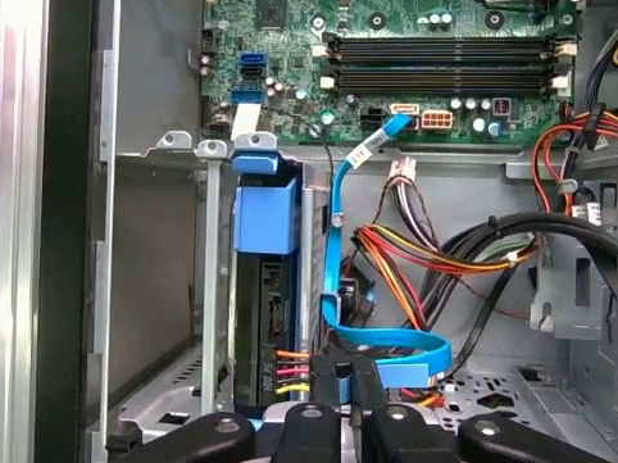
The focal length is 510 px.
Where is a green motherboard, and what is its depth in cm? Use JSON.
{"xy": [358, 31], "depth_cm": 33.6}
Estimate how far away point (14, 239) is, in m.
0.392
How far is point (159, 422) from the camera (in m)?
0.211
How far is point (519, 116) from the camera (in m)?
0.320
